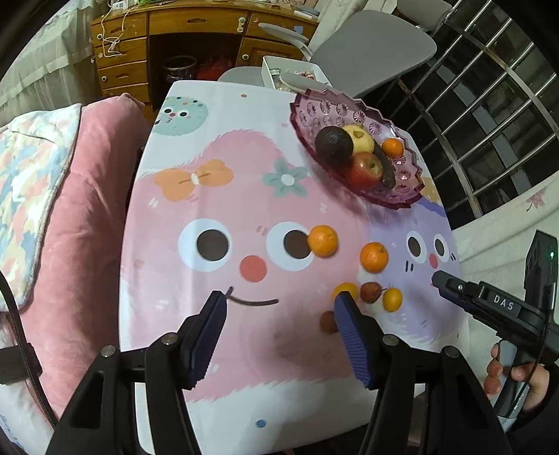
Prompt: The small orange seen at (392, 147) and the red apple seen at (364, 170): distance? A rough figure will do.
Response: Looks like 119 millimetres.

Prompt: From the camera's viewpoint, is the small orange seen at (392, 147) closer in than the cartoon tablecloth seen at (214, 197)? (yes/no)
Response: No.

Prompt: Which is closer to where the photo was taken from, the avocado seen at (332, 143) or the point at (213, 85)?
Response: The avocado seen at (332, 143) is in front.

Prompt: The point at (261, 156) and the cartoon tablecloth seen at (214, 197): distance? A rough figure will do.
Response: They're about 106 millimetres apart.

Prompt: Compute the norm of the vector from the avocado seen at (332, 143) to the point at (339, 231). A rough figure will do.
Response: Close to 130 millimetres.

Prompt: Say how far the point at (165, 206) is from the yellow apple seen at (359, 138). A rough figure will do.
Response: roughly 326 millimetres

